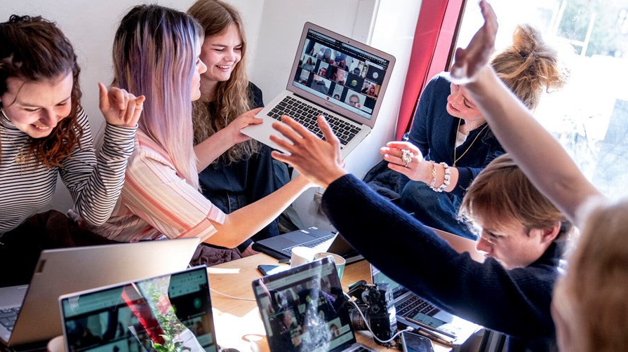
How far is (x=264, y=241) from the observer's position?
2.15 meters

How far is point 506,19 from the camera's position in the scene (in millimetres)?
3348

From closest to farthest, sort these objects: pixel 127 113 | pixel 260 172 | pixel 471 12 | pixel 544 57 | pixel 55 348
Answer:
pixel 55 348 < pixel 127 113 < pixel 544 57 < pixel 260 172 < pixel 471 12

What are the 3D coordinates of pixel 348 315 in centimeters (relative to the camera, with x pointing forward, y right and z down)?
(160, 9, 37)

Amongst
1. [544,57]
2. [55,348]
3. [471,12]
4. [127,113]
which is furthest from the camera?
[471,12]

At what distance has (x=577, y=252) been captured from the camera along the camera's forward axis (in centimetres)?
73

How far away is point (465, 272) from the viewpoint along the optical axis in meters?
1.24

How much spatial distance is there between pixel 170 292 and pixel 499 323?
0.68m

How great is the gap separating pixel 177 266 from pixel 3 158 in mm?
674

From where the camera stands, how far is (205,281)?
132 cm

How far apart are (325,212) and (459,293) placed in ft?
1.05

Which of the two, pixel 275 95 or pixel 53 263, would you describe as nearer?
pixel 53 263

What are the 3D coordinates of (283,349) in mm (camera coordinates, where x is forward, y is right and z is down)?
(1371, -68, 390)

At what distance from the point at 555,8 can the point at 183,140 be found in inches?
87.6

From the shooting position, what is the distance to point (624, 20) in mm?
3040

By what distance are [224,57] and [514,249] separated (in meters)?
1.57

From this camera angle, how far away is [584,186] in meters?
1.22

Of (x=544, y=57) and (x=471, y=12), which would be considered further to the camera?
(x=471, y=12)

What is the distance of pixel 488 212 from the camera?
1.56 m

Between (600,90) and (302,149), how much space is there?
235 cm

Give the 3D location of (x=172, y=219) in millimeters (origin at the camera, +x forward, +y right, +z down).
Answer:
(1816, -418, 130)

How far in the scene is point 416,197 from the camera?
2669mm

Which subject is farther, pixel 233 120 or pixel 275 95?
pixel 275 95
